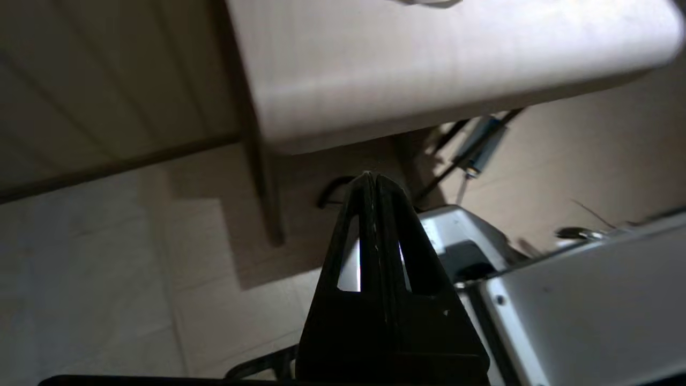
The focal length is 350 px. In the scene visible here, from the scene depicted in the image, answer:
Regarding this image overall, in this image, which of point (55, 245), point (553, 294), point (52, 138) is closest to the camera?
point (553, 294)

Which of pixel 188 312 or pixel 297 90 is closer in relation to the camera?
pixel 297 90

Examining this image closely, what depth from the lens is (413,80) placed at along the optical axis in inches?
11.85

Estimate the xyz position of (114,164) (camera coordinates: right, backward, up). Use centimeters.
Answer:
(-67.3, -101.1, 9.1)

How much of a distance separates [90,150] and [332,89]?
3.018 ft

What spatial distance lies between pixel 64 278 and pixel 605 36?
126.9 cm

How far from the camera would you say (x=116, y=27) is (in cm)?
60.2

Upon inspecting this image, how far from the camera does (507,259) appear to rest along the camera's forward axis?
2.742ft

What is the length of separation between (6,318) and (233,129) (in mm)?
783

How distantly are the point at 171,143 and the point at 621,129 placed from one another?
164.9 cm

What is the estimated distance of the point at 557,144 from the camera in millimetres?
1311

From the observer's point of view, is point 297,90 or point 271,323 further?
point 271,323

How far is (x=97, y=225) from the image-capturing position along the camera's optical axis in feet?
3.280

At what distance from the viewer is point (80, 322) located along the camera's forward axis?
934 millimetres

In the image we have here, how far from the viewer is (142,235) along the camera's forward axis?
3.316 ft

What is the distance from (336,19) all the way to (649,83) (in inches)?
68.66

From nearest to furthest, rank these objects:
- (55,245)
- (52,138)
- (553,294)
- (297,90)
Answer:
(297,90)
(553,294)
(52,138)
(55,245)

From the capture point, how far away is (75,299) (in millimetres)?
946

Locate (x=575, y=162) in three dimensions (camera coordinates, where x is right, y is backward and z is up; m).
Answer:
(0.872, -1.304, 0.127)

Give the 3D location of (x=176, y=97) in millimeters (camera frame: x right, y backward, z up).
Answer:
(-407, -839, 237)

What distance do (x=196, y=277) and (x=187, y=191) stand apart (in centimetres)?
26.1

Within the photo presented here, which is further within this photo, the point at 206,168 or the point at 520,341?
the point at 206,168

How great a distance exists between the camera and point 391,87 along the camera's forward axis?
296mm
